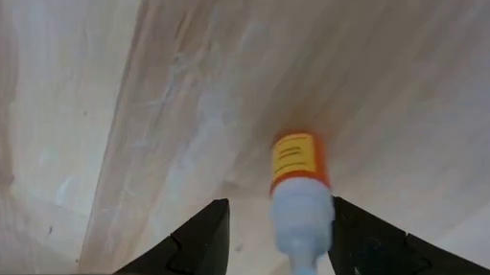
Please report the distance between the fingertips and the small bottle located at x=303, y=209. 0.9 in.
